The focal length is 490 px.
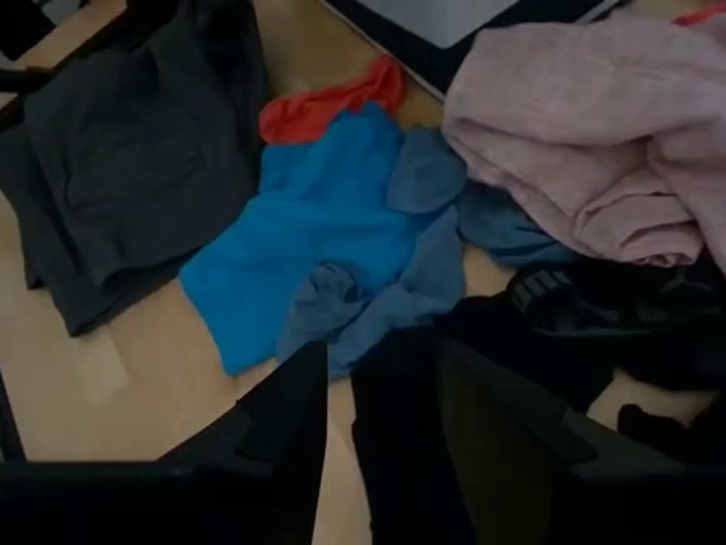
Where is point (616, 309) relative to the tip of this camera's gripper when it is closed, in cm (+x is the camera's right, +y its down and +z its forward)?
(15.8, 0.5, 21.3)

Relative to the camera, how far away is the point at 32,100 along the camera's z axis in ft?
1.67

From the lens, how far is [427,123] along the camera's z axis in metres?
0.46

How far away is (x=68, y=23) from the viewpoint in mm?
665

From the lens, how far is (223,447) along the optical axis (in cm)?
6.0

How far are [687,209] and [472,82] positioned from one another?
0.526 feet

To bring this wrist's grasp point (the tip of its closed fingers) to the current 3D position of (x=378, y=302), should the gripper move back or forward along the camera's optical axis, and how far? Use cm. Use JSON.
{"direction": "forward", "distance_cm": 25.9}

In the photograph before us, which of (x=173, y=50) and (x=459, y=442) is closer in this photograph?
(x=459, y=442)

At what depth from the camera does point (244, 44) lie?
515mm

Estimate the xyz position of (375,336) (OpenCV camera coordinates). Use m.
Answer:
(0.009, 0.048, 0.365)

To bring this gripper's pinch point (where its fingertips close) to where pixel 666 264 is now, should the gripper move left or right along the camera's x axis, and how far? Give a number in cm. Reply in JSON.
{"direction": "right", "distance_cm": 17.9}

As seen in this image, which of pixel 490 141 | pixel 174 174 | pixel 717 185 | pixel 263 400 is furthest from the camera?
pixel 174 174

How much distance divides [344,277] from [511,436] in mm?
310

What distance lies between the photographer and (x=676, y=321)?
0.31 meters

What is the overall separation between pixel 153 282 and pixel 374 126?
0.25m

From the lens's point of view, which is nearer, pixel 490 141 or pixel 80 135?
pixel 490 141

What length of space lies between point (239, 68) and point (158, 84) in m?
0.09

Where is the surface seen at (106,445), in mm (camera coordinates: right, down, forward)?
(-222, 150, 408)

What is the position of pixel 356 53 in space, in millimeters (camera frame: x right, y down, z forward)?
(-8, -228, 512)

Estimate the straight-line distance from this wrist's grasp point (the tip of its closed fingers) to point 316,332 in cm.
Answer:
26.3

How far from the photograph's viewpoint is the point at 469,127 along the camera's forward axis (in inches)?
14.29

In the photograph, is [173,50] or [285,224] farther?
[173,50]

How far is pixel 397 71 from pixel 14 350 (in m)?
0.47

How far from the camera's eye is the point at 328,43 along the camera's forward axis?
52.9 cm

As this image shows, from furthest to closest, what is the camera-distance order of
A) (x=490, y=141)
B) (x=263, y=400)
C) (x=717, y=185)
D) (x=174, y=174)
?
(x=174, y=174)
(x=490, y=141)
(x=717, y=185)
(x=263, y=400)

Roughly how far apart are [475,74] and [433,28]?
4.6 cm

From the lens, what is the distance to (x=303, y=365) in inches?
3.48
